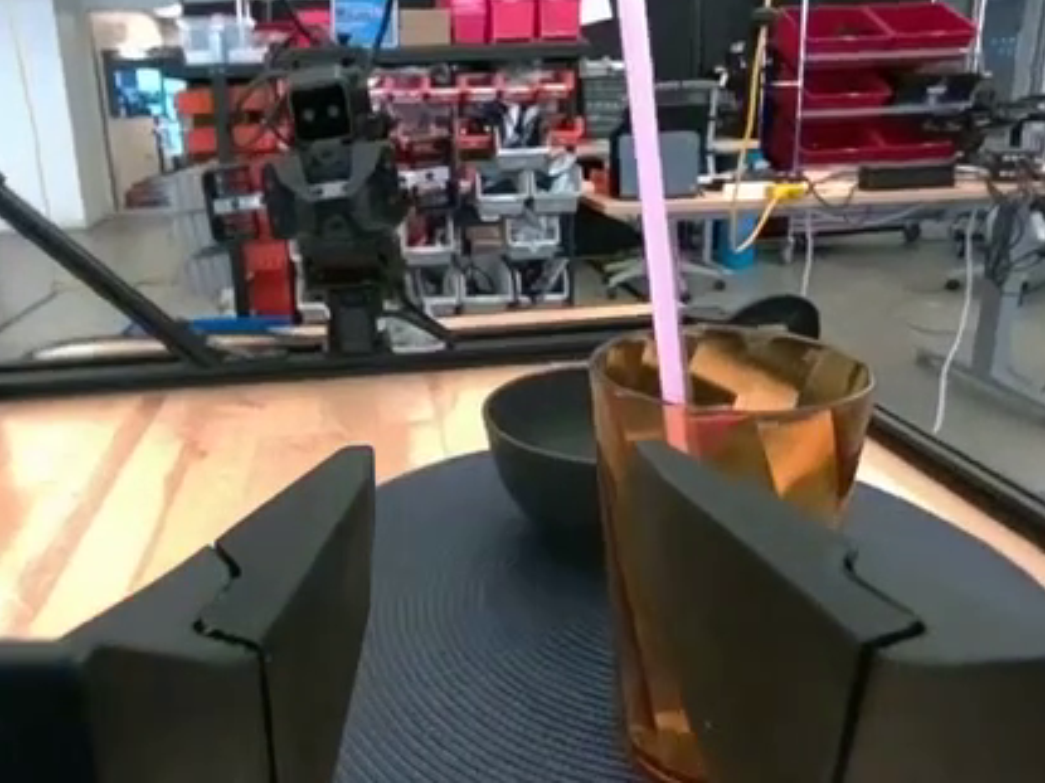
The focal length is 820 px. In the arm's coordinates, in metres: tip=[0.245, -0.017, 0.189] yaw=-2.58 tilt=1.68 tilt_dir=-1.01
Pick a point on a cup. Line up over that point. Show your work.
Cup: pixel (771, 421)
Spot straight below the gripper: below the picture
Offset right in the picture ≈ 0.091 m
Offset up in the picture ≈ 0.121 m
Picture right, in the arm's axes = (cos(yaw), sin(yaw)) = (cos(-2.58), sin(-2.58)) = (-0.846, -0.533)
Picture up, in the arm's axes = (-sin(yaw), cos(yaw)) = (0.533, -0.846)
Move = offset right · picture right + offset up · picture up = 0.091 · (-0.846, -0.533) + 0.121 · (0.533, -0.846) = (-0.012, -0.151) m
New position = tip + move = (0.245, -0.017) + (-0.012, -0.151) = (0.233, -0.168) m
Distance to move = √((-0.012)² + (-0.151)²) = 0.151 m
Lined up already (within 0.02 m)? 0.151 ≥ 0.02, so no
